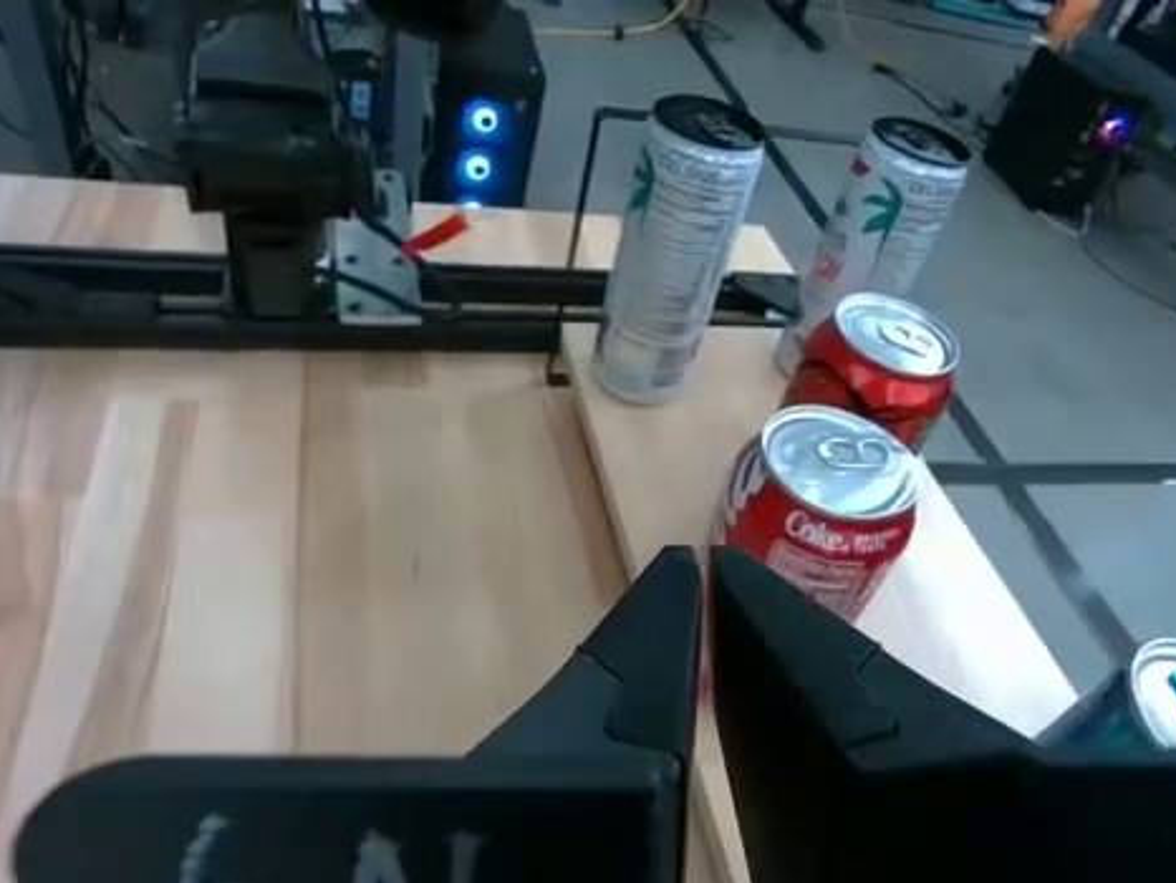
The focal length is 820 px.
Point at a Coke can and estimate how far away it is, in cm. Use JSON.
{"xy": [826, 513], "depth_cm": 25.9}
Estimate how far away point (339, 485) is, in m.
0.436
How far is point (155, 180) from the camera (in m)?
1.532
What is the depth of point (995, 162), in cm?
337.3
